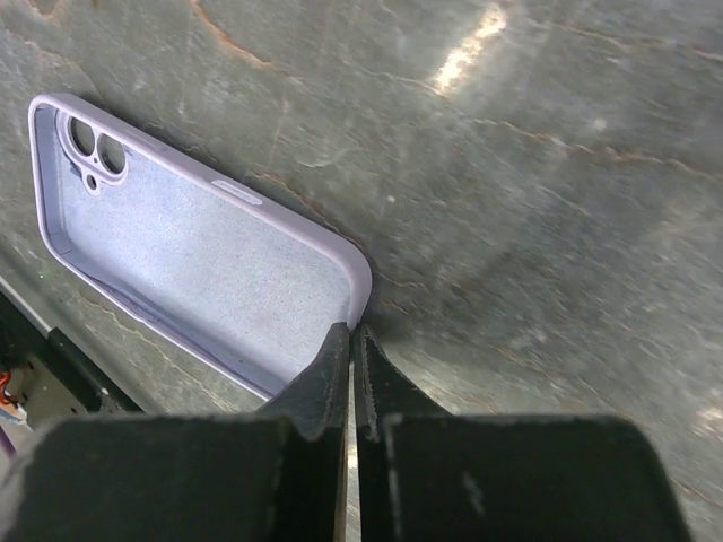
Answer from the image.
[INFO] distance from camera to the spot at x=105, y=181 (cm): 17.8
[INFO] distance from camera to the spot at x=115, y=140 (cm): 16.7
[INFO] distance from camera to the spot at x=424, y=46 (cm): 11.0
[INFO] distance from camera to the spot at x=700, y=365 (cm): 10.8
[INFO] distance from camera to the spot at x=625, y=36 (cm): 9.1
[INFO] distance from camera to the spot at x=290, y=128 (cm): 13.5
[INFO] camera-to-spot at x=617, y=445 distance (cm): 3.3
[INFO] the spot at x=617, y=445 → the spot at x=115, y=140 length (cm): 18.6
